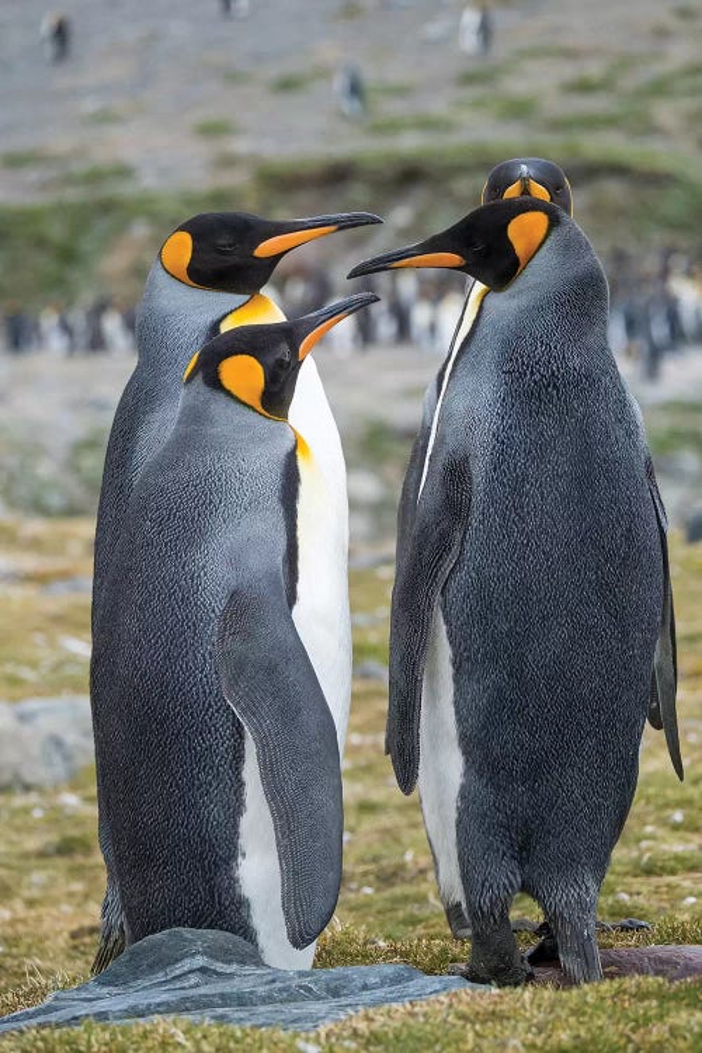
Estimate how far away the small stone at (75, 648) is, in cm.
3403.1
